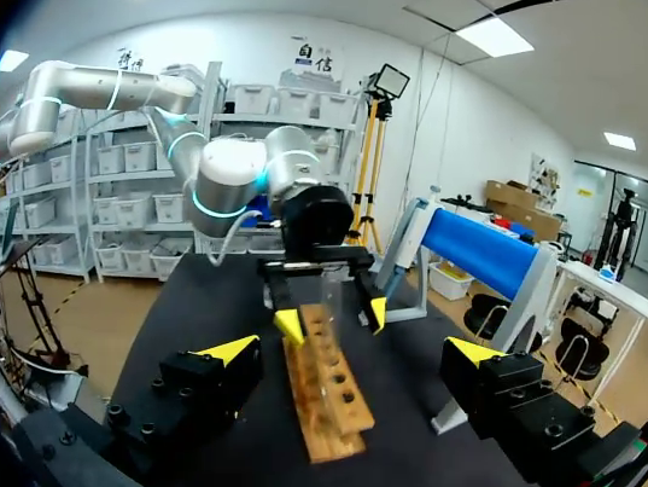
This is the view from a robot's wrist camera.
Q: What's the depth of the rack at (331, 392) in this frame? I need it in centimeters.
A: About 25 centimeters from the camera.
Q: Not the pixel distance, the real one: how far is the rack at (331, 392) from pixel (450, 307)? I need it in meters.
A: approx 2.12 meters
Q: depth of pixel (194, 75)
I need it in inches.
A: The depth is 59 inches.
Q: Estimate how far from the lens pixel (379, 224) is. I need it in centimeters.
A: I'd say 273 centimeters.
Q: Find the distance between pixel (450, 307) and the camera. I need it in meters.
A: About 2.01 meters from the camera.
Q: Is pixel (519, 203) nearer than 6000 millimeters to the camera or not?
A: Yes.
